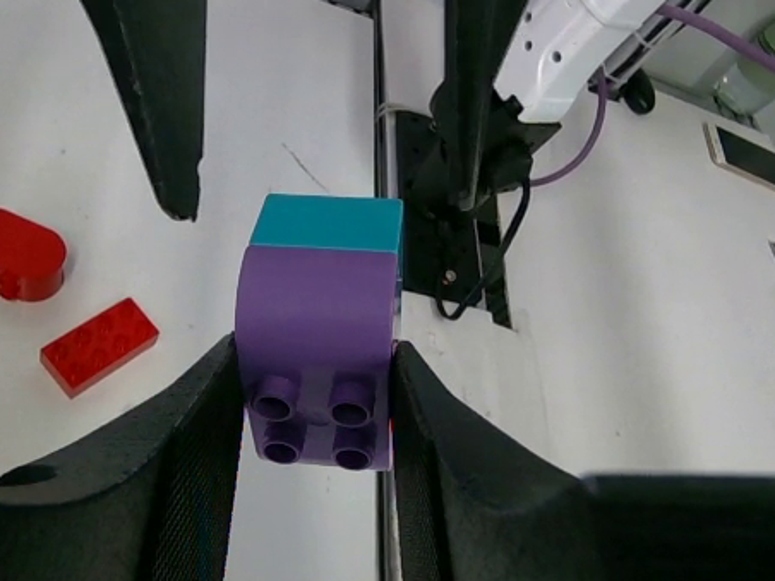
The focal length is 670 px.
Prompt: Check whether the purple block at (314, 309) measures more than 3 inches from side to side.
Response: no

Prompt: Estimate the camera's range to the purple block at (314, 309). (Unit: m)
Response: 0.129 metres

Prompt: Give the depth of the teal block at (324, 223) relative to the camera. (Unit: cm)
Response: 14.2 centimetres

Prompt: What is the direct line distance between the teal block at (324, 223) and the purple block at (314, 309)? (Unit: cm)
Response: 2.2 centimetres

